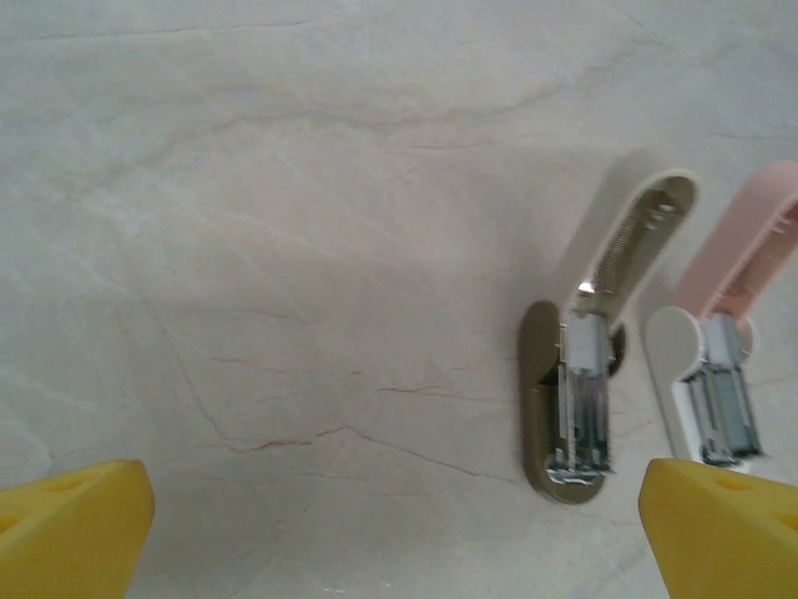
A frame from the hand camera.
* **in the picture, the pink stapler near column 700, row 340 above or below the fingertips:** Above.
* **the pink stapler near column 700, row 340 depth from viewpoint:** 16.9 cm.
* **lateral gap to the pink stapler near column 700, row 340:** Right by 10.6 cm.
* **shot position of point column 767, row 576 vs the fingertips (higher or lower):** Lower.
